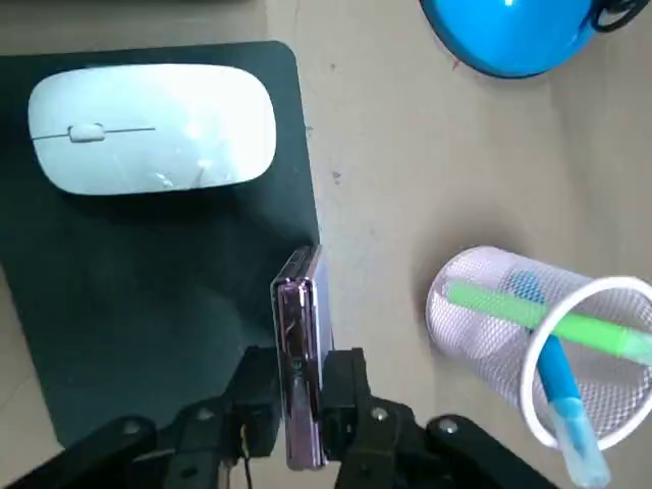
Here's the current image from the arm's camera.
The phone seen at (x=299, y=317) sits 4.8in from the camera.
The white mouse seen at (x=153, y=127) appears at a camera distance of 7.1in.
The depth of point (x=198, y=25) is 7.9in.
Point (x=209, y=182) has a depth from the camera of 7.6in.
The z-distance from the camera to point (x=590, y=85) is 10.5in.
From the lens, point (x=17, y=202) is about 7.6in away.
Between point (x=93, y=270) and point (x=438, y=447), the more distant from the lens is point (x=93, y=270).
